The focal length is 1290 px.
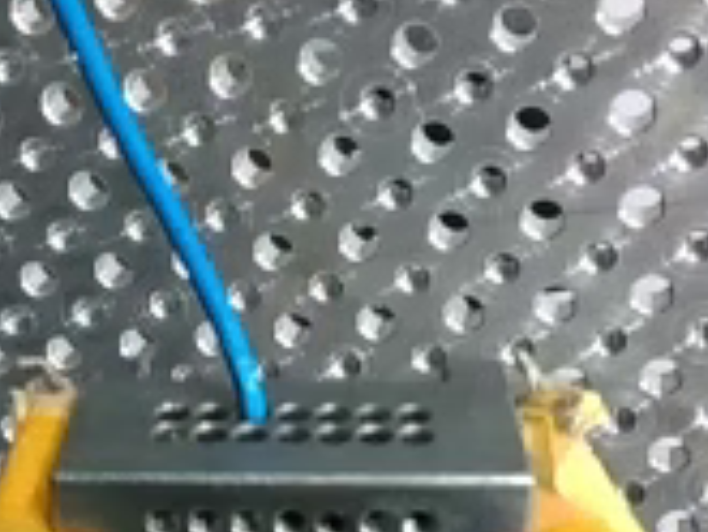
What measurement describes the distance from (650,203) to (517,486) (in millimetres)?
174

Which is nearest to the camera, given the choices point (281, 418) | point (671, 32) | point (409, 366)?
point (281, 418)

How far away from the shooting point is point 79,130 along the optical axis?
289 millimetres

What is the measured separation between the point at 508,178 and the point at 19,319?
0.126 metres

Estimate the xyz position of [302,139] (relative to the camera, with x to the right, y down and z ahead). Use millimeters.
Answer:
(-11, -27, 279)

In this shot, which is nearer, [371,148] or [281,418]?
[281,418]

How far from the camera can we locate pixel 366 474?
0.360 feet

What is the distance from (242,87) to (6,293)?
8.0cm

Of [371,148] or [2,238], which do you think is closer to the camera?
[371,148]

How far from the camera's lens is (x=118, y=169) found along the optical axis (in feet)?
0.954

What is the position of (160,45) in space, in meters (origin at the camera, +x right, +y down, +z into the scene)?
(-0.041, -0.047, 0.278)

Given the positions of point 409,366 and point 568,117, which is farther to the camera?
point 409,366

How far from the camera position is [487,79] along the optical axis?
269mm

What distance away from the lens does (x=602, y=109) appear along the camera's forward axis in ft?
0.870

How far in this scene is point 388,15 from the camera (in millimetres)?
265

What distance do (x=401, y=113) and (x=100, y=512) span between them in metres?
0.174

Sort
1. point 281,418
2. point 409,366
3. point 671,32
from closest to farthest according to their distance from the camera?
point 281,418 → point 671,32 → point 409,366

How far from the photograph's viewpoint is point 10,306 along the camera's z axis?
1.017 feet

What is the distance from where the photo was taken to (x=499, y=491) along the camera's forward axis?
0.109 metres

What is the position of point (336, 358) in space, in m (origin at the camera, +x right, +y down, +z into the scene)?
(-0.004, 0.022, 0.301)

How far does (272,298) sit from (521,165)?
6.4cm

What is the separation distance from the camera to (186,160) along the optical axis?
0.286 metres
